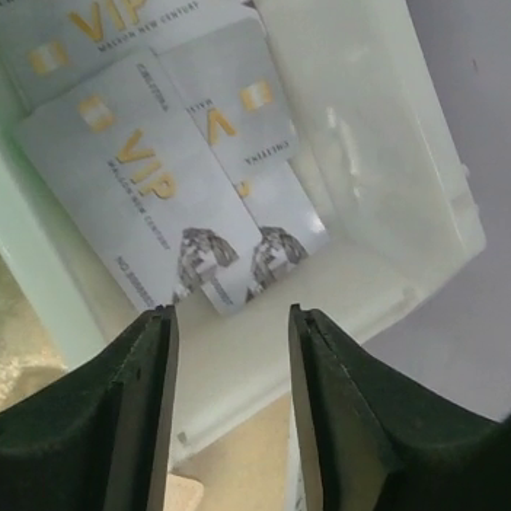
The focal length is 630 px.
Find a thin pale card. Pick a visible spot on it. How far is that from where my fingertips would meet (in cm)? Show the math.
Where the fingertips would meet: pixel (232, 335), depth ≈ 14.6 cm
Thin pale card: pixel (114, 146), depth ≈ 21.9 cm
Forward = object depth - fingertip depth = 21.9 - 14.6 = 7.3 cm
Right of the fingertips ≈ -4.2 cm
Down from the fingertips ≈ -4.7 cm
Distance = √(forward² + right² + down²) = √(7.3² + (-4.2)² + (-4.7)²) = 9.6 cm
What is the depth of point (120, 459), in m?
0.083
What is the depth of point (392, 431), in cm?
6.8
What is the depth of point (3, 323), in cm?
22.5
